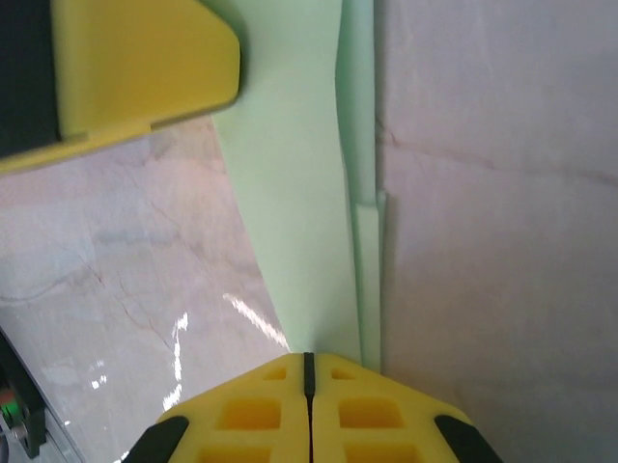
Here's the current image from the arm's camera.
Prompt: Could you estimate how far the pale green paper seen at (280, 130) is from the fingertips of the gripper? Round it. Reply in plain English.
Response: The pale green paper seen at (280, 130) lies roughly 6 centimeters from the fingertips.

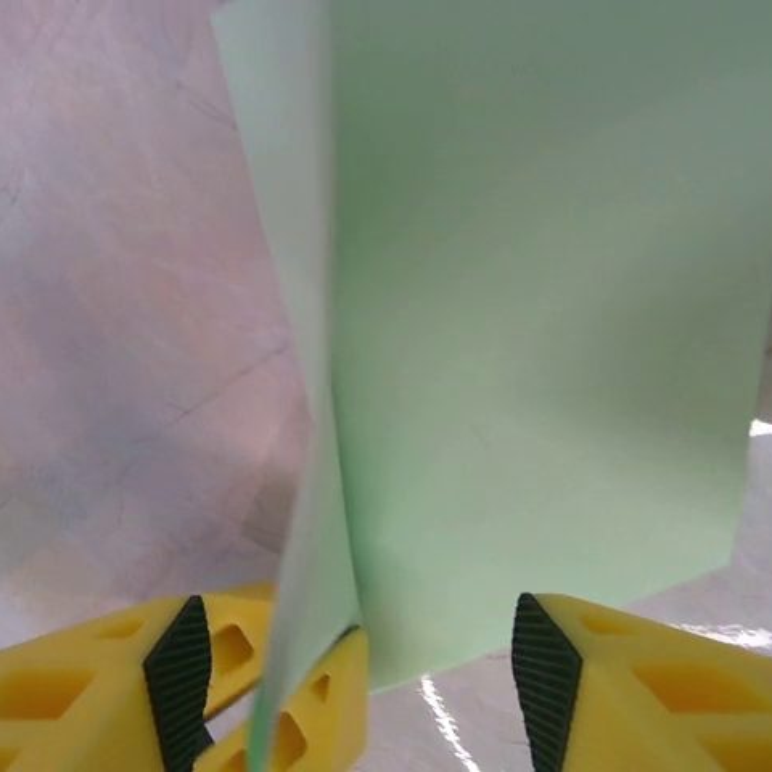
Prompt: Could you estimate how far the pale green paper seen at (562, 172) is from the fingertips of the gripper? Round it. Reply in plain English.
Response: The pale green paper seen at (562, 172) lies roughly 8 centimeters from the fingertips.

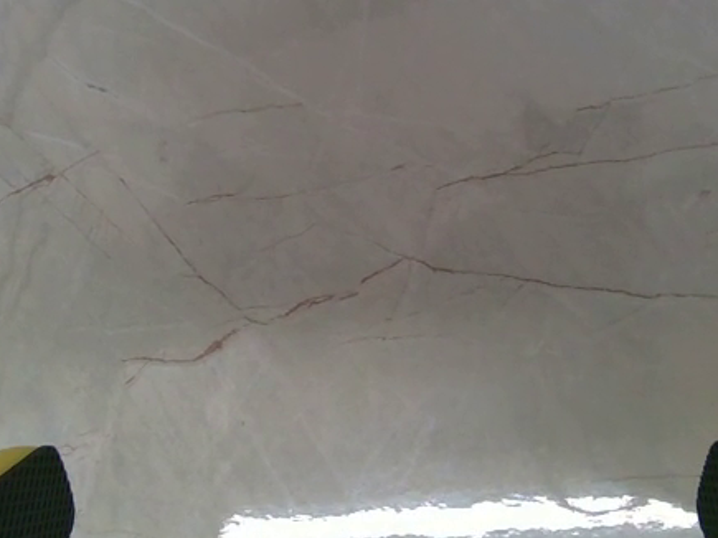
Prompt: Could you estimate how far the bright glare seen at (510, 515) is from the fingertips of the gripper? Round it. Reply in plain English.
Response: The bright glare seen at (510, 515) lies roughly 4 centimeters from the fingertips.

